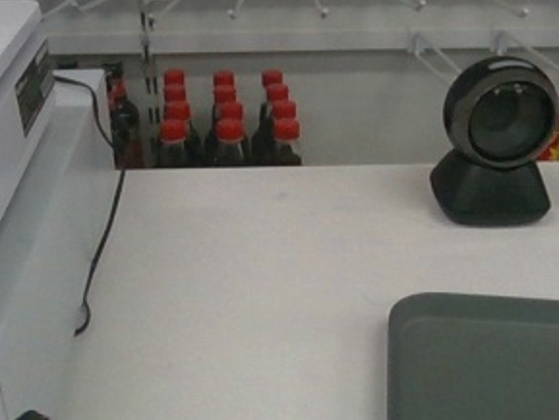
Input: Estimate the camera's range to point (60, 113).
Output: ~583 millimetres
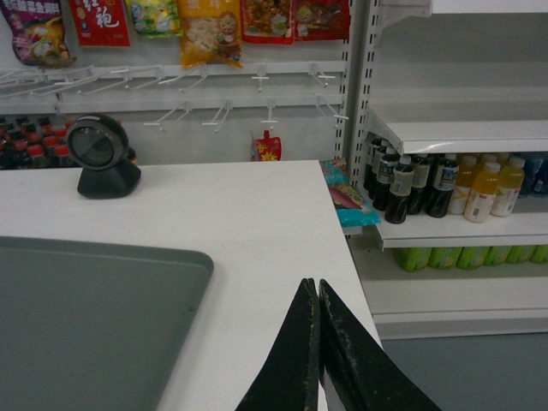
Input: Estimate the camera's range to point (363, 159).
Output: ~1171 millimetres
